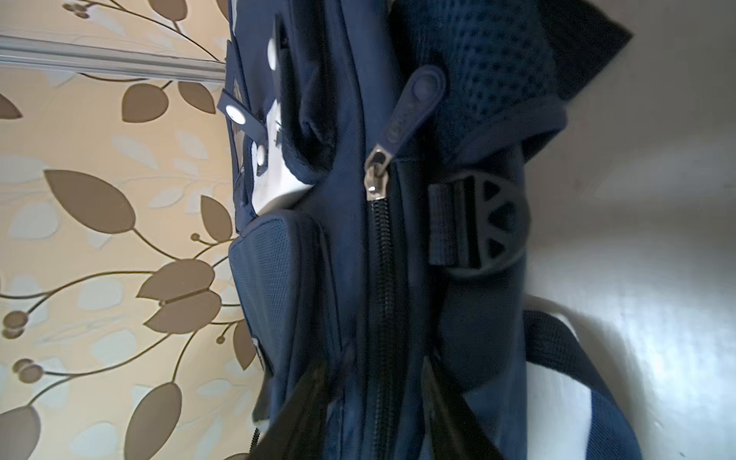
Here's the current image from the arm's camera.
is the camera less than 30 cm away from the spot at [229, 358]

no

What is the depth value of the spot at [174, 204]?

Estimated at 59.2 cm.

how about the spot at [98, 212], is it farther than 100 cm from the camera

no

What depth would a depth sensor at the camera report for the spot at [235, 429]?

65.1 cm.

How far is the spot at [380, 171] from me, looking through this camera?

That's 9.0 cm.

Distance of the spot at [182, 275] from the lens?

59.4 cm, roughly.

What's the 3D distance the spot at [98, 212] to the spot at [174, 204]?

They're about 12.3 cm apart.

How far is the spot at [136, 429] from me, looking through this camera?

I'd say 53.6 cm.

